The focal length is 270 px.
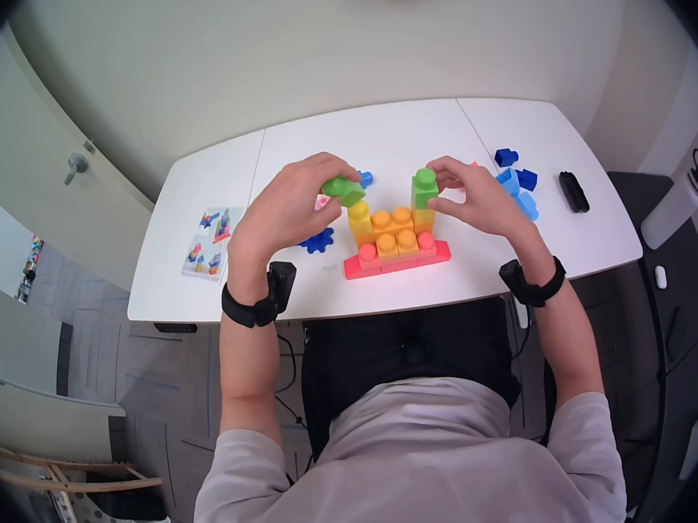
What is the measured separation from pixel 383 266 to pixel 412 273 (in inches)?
2.32

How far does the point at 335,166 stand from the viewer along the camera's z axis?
0.288 meters

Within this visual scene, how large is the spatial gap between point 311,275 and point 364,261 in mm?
120

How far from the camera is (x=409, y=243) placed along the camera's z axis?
0.406 meters

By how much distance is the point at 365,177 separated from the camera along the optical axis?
21.51 inches

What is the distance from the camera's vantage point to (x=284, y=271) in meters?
0.337

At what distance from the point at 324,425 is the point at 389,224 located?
1.393 ft

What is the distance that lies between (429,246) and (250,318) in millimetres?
293

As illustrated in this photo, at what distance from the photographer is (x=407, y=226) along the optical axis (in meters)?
0.418

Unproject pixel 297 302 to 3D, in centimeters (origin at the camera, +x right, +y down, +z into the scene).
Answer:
(-9.6, 7.8, 49.4)

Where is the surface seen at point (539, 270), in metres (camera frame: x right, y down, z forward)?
(0.237, 0.012, 0.272)

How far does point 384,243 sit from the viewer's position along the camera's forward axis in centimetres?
41.3

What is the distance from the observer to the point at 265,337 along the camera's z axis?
31.1 cm

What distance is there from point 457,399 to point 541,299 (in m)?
0.200

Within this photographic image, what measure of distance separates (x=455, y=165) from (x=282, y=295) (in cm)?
28.7

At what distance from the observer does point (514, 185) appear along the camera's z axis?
1.545ft

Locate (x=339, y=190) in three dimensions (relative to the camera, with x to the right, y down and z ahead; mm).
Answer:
(-11, -87, 319)

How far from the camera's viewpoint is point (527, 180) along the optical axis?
1.611 feet
